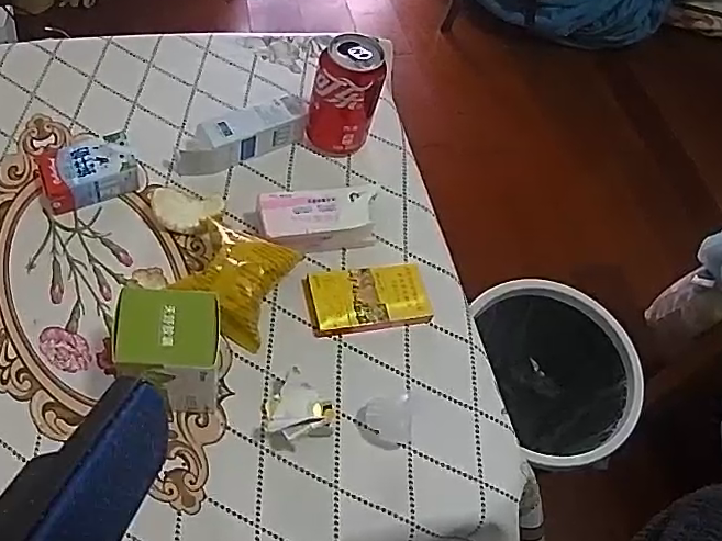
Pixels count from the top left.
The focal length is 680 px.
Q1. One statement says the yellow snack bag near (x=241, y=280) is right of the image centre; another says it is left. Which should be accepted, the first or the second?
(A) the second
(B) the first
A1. A

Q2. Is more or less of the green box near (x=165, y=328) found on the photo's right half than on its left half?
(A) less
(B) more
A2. A

